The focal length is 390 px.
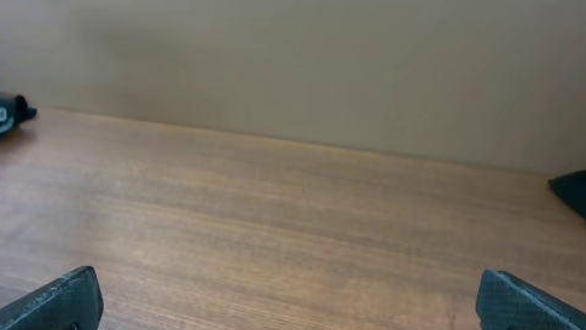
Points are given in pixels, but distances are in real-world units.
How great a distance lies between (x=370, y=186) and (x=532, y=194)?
8.70 inches

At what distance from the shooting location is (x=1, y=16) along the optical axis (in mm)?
674

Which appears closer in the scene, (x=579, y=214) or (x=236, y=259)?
(x=236, y=259)

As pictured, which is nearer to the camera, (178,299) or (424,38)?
(178,299)

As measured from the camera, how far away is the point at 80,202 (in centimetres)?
47.1

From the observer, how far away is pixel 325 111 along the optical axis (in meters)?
0.61

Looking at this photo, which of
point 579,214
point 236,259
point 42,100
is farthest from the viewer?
point 42,100

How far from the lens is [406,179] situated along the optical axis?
21.66 inches

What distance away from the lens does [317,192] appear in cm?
51.2

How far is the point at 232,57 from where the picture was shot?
607 millimetres

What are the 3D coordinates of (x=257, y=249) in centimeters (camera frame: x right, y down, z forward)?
(-3.6, 8.7, 41.1)

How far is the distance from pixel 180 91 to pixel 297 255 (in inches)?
15.21

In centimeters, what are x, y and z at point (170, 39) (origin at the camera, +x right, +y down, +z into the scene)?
(-19.5, -20.1, 61.8)

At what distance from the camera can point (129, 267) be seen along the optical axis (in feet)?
1.25

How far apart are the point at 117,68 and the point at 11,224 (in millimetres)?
329

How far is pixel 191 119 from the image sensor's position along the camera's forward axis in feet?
2.23

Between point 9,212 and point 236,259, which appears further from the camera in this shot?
point 9,212

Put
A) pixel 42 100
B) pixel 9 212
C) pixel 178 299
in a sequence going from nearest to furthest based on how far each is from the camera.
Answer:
pixel 178 299 → pixel 9 212 → pixel 42 100

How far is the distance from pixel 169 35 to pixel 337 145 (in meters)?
0.32

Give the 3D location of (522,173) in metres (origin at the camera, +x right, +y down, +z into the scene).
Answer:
(0.343, 0.012, 0.578)

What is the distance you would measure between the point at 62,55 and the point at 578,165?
0.85m

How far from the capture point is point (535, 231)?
45.5cm

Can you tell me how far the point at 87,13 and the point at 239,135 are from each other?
0.32 metres
